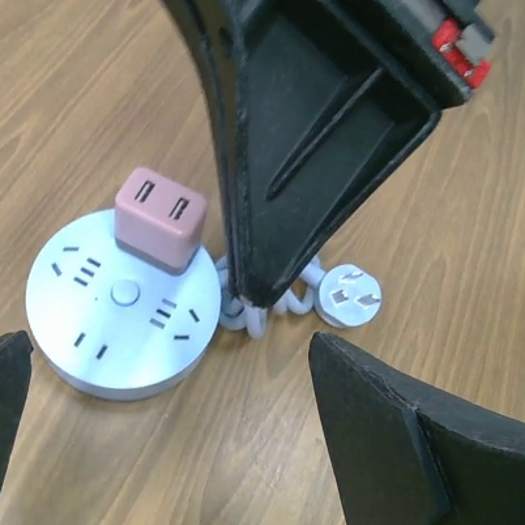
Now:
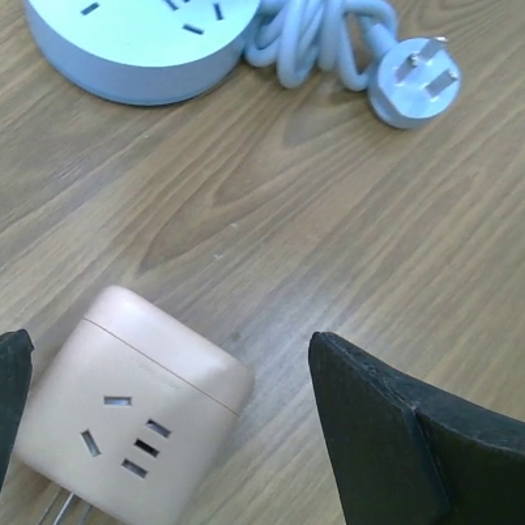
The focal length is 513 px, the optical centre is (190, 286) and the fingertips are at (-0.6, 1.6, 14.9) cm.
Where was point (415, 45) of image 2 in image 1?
[339, 272]
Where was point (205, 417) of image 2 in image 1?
out of view
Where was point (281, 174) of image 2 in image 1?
[276, 402]
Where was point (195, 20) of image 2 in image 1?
[179, 329]
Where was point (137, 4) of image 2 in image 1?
[135, 334]
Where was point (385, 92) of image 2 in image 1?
[330, 312]
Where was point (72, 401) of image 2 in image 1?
out of view
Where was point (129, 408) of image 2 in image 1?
out of view
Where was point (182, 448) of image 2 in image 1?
out of view
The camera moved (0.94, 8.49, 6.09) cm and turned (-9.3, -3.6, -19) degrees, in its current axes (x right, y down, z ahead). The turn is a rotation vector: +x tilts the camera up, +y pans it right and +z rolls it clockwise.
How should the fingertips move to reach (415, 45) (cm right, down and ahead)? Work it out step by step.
In image 1: (339, 272)
Lens distortion: small
Without the rotation = (339, 272) rotated by (9.3, 3.6, 19) degrees = (386, 245)
Shift in y = 245 − 45 = 200 px
Pixels from centre = 245 − 286 = -41 px
Depth = (focal length × move down − pixels from centre × move ahead) / shift = (513 × 8.49 − (-41) × 6.09) / 200 = (4355.37 − (-249.69)) / 200 = 4605.06 / 200 = 23.0 cm
Right of the camera ≈ 10.3 cm
Down from the camera ≈ -11.0 cm
From the fingertips = (right, down, depth) − fingertips = (10.3, -11.0, 23.0) − (-0.6, 1.6, 14.9) = (10.9, -12.6, 8.1) cm
Would the fingertips close on that exact spot? no
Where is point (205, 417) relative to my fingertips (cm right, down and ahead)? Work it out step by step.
In image 1: out of view, so can't triangulate
Depth ≈ 15.0 cm
Right of the camera = (x − centre x) × depth / focal length = (205 − 190) × 15.0 / 513 = 0.4 cm
Down from the camera = (y − centre y) × depth / focal length = (417 − 286) × 15.0 / 513 = 3.8 cm
From the fingertips = (right, down, depth) − fingertips = (0.4, 3.8, 15.0) − (-0.6, 1.6, 14.9) = (1.0, 2.2, 0.1) cm
Would the fingertips close on that exact spot? maybe
